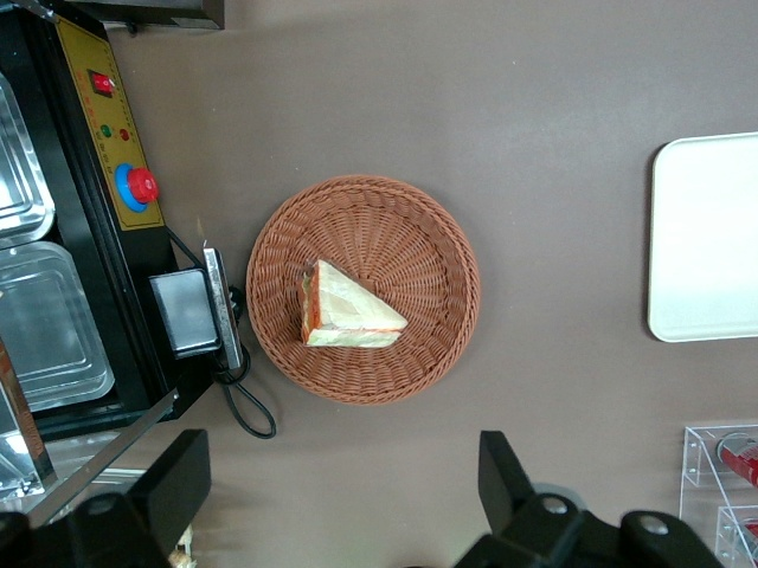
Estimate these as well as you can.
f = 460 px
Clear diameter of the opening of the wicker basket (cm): 27.4 cm
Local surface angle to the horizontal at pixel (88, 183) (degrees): 23 degrees
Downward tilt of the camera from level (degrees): 79 degrees
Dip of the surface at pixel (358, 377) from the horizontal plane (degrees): 50 degrees
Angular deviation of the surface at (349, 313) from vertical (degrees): 24 degrees
